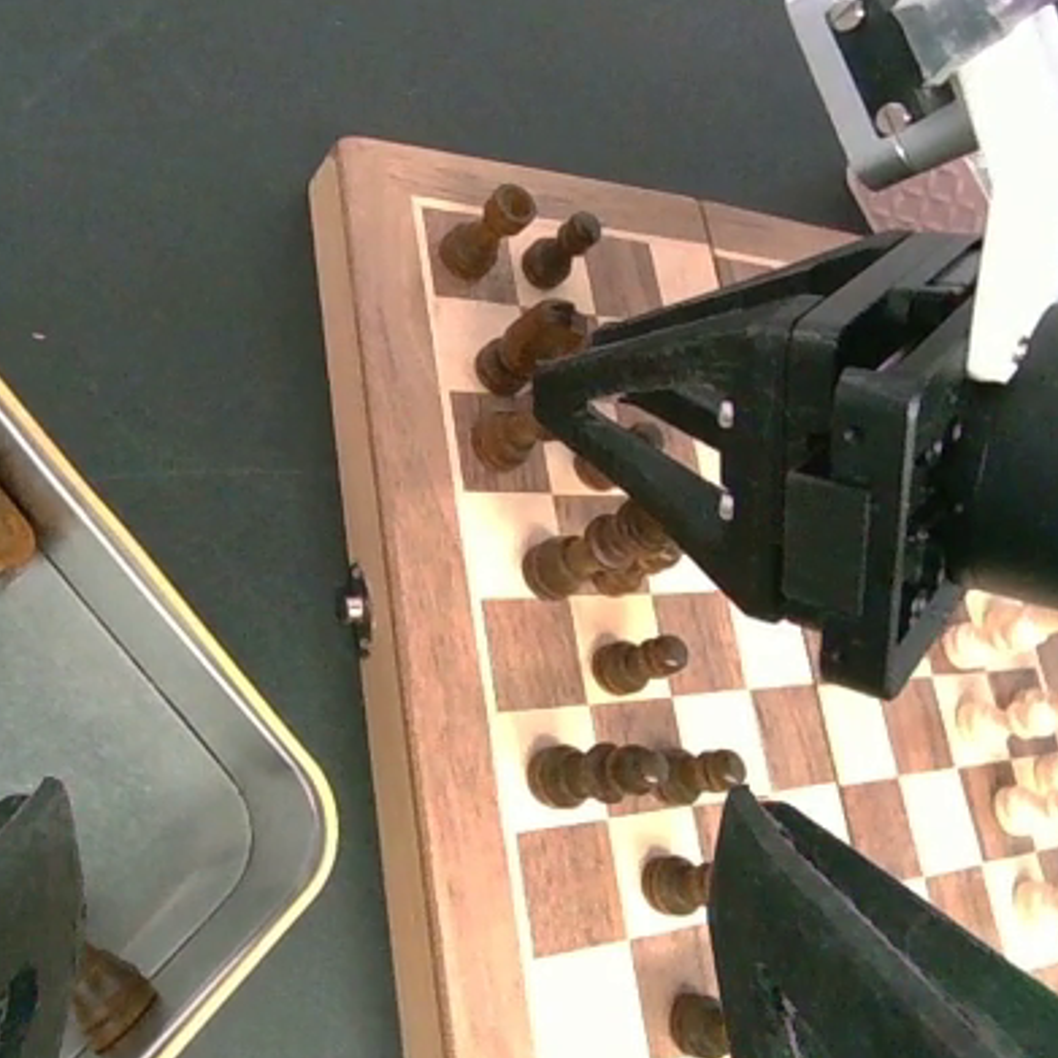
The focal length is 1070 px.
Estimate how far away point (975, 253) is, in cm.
21.9
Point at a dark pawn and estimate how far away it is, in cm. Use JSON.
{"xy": [547, 263], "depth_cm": 32.8}
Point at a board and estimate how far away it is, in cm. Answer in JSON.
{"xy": [542, 975], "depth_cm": 26.1}
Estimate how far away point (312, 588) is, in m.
0.295
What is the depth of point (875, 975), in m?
0.064
